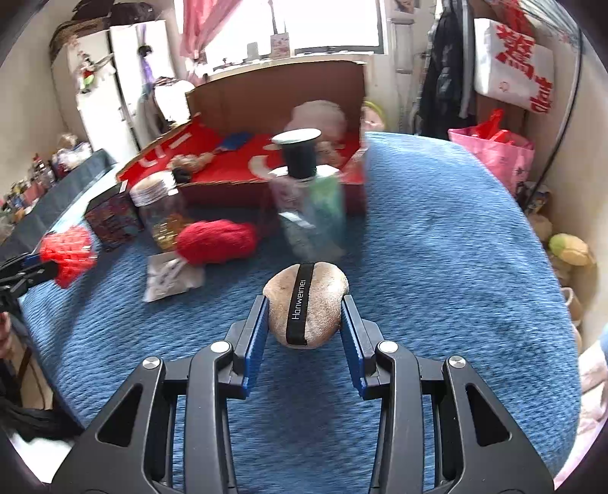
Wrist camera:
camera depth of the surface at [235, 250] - 19.1 cm
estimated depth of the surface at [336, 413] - 10.5 cm
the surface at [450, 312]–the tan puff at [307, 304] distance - 10.6 cm
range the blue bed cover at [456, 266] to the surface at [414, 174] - 15.5 cm
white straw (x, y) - Not in view
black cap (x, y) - [300, 158]
